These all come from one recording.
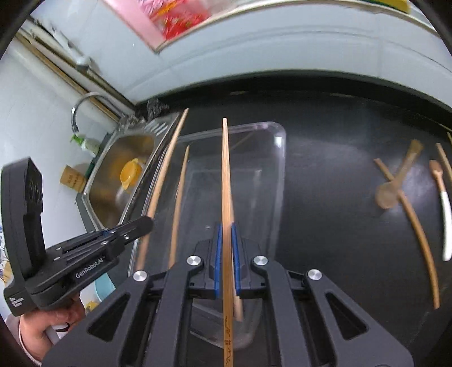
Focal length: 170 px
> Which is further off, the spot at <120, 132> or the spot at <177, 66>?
the spot at <120, 132>
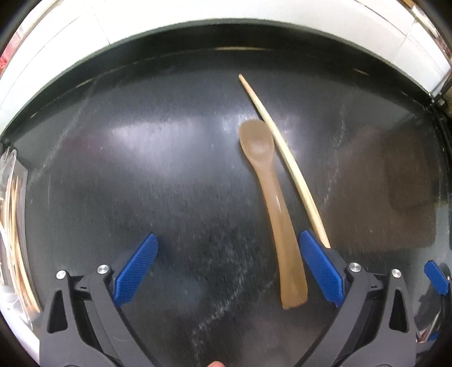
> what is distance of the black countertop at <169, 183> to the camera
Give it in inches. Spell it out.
five inches
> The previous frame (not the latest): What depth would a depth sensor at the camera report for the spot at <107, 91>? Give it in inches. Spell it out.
twenty inches
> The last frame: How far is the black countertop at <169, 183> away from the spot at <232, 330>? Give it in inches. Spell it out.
five inches
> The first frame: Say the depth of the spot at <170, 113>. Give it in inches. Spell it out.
eighteen inches
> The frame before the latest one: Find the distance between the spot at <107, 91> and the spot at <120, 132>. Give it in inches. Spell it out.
eight inches
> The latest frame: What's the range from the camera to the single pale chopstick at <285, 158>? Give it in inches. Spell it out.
five inches
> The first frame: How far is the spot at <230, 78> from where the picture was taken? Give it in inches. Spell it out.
thirteen inches
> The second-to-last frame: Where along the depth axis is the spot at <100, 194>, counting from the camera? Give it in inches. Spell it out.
twenty-four inches
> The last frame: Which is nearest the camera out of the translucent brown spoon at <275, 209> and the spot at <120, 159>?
the translucent brown spoon at <275, 209>
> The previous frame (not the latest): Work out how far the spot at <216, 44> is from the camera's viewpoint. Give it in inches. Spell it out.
ten inches
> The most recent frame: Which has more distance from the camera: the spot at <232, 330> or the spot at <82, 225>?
the spot at <82, 225>
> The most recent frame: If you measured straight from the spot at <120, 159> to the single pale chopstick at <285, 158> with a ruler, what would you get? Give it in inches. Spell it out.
five inches
